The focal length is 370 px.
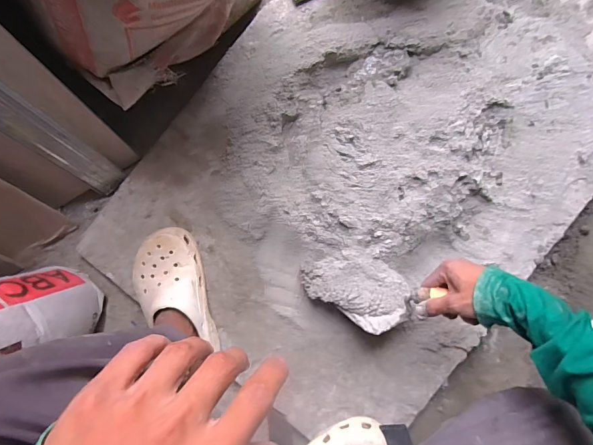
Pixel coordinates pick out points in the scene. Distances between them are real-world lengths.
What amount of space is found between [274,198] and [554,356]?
0.409 meters

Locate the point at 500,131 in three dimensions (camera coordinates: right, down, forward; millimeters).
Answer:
(343, -154, 625)

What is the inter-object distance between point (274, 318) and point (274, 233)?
147 mm

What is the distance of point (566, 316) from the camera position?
15.38 inches

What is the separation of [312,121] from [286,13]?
197 mm

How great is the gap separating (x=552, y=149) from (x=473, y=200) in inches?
6.60

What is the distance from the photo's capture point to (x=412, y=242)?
0.597 metres

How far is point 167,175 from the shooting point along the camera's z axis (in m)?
0.642

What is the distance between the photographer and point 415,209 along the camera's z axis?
0.585 m

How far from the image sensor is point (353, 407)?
2.102ft

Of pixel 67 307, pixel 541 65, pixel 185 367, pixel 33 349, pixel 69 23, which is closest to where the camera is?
pixel 185 367

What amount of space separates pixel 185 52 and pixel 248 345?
1.585 feet

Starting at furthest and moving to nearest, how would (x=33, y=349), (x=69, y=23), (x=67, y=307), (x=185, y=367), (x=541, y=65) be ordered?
(x=541, y=65), (x=67, y=307), (x=69, y=23), (x=33, y=349), (x=185, y=367)

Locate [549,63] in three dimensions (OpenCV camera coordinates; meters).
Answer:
(0.426, -0.269, 0.626)

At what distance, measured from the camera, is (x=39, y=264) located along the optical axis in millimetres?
661

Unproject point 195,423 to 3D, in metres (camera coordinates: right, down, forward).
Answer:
(-0.048, 0.095, 0.176)

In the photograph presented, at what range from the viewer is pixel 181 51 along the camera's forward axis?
1.813ft

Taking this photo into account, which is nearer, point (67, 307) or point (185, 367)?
point (185, 367)

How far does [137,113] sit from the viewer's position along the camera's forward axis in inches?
23.88

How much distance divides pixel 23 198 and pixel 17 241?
85mm

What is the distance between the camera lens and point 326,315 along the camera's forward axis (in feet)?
2.079

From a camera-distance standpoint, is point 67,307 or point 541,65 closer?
point 67,307

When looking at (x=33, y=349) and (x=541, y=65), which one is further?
(x=541, y=65)
